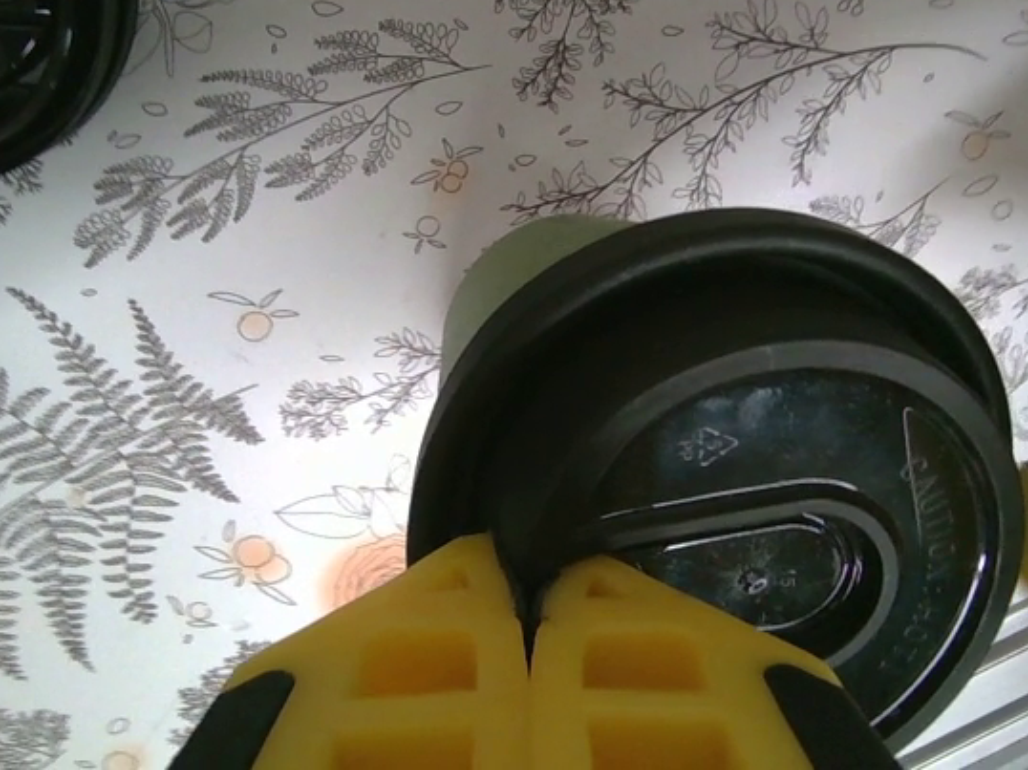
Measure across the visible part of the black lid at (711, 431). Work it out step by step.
Actual span ≈ 7.7 cm
Endpoints: (468, 346), (1018, 538)
Span in pixels = √((1018 − 468)² + (538 − 346)²) = 583 px
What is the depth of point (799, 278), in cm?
9.3
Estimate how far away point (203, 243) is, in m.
0.188
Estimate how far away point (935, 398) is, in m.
0.086
